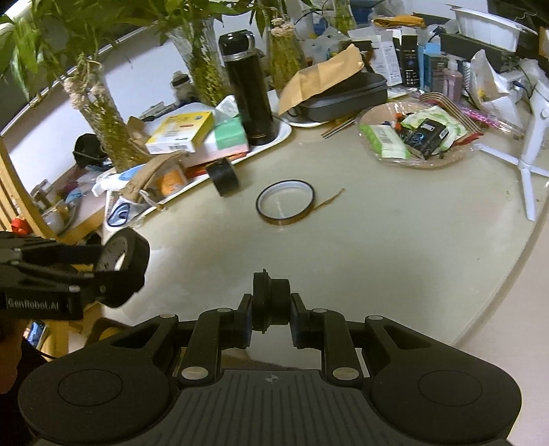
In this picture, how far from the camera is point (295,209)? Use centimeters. approx. 37.1 cm
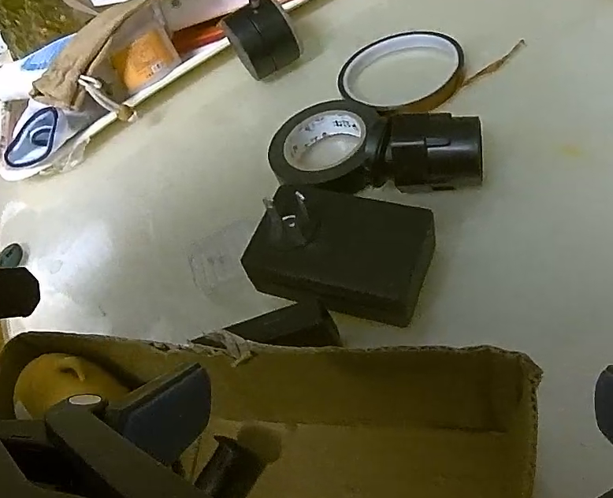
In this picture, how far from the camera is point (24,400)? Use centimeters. approx. 23.8 cm
